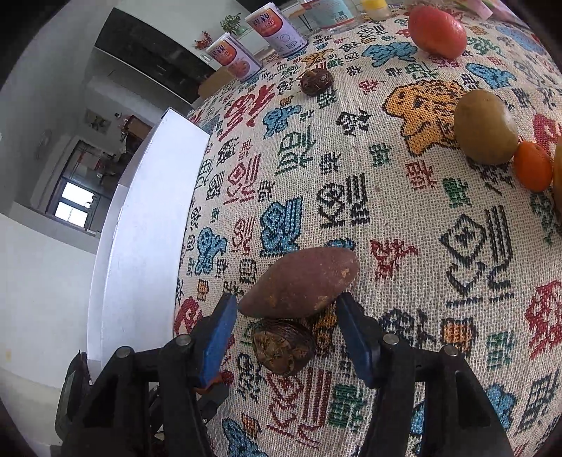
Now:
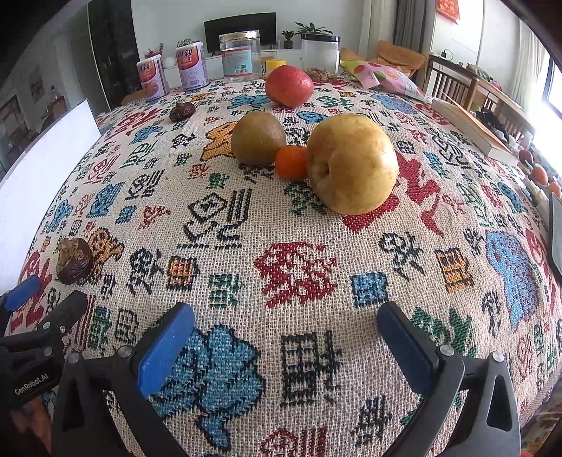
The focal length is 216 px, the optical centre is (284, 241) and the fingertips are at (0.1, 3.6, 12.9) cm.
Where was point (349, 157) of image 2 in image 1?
out of view
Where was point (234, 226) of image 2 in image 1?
[502, 267]
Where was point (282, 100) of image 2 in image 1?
[442, 51]
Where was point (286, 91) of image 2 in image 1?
[444, 39]
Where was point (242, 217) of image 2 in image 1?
[507, 252]
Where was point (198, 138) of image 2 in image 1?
[376, 116]
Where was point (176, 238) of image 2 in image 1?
[442, 292]
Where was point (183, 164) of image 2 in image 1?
[387, 162]
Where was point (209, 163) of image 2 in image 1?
[428, 160]
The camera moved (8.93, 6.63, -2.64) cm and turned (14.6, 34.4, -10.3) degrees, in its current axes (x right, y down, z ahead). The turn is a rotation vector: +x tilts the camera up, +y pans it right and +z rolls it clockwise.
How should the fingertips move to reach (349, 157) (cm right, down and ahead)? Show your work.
In image 1: out of view, so can't triangulate
Estimated depth ≈ 10.7 cm
Right of the camera ≈ 3.5 cm
Down from the camera ≈ -4.6 cm
From the fingertips = (right, down, depth) − fingertips = (3.5, -4.6, 10.7) − (0.1, 3.6, 12.9) = (3.4, -8.2, -2.2) cm
Would closing now pinch that exact spot? no
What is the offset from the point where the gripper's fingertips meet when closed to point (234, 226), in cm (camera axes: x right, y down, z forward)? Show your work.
In image 1: (502, 267)
Lens distortion: too large to triangulate
Estimated depth ≈ 14.4 cm
Right of the camera = (x − centre x) × depth ÷ focal length = (234 − 284) × 14.4 ÷ 216 = -3.3 cm
Down from the camera = (y − centre y) × depth ÷ focal length = (226 − 241) × 14.4 ÷ 216 = -1.0 cm
From the fingertips = (right, down, depth) − fingertips = (-3.3, -1.0, 14.4) − (0.1, 3.6, 12.9) = (-3.4, -4.6, 1.5) cm
Would closing now pinch that exact spot? no
